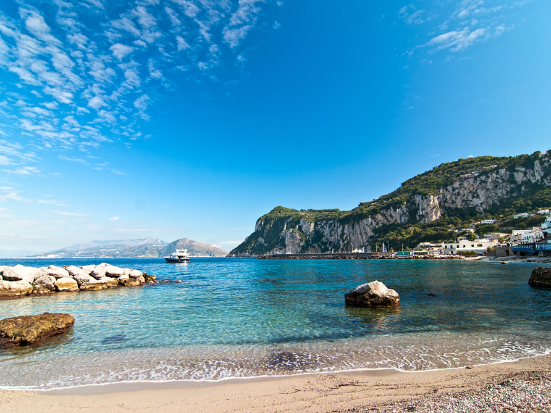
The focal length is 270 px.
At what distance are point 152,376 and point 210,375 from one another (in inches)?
66.6

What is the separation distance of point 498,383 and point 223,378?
280 inches

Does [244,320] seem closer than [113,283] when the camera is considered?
Yes

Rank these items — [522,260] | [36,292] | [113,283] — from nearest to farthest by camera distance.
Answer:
[36,292] → [113,283] → [522,260]

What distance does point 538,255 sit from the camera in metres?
80.2

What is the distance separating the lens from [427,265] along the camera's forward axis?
68339 millimetres

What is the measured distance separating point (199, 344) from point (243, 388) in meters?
4.42

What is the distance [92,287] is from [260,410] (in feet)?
110

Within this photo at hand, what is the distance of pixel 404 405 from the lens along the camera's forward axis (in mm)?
5792

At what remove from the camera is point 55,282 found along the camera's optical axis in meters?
29.1

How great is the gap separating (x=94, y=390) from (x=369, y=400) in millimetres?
6985

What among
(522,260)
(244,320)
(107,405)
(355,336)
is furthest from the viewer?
(522,260)

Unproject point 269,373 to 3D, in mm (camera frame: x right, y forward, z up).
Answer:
(-181, 8038, -4995)

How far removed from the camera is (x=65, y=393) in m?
6.89

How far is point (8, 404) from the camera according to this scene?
6.35 metres

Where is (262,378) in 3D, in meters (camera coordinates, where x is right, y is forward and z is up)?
(-0.37, 7.70, -4.93)

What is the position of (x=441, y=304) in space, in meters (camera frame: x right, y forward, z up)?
(11.25, 18.37, -6.70)

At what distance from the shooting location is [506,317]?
14409mm

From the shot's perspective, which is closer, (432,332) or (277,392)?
(277,392)

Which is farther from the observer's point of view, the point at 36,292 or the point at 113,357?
the point at 36,292

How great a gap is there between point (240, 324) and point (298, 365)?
19.6 ft

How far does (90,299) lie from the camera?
78.2ft

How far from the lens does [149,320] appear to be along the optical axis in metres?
15.0
